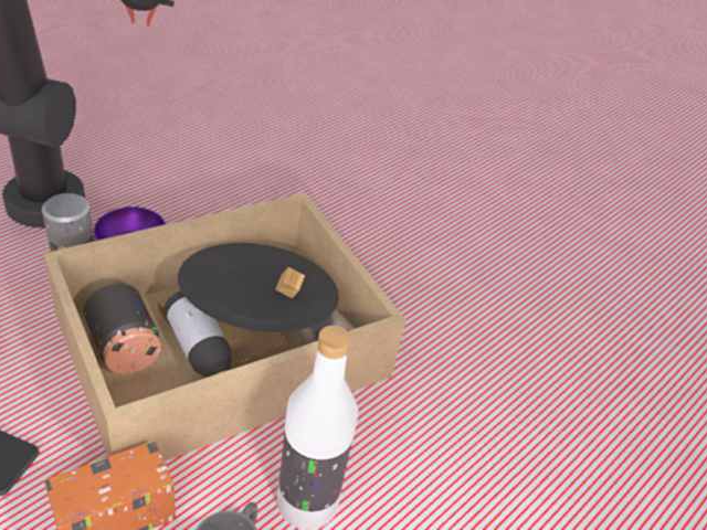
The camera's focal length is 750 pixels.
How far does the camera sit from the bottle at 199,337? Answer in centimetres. approx. 98.9 centimeters
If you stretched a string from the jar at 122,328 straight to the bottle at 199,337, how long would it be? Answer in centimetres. approx. 10.2 centimeters
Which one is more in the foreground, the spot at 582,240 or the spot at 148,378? the spot at 148,378
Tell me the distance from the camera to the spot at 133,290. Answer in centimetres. approx. 104.6 centimeters
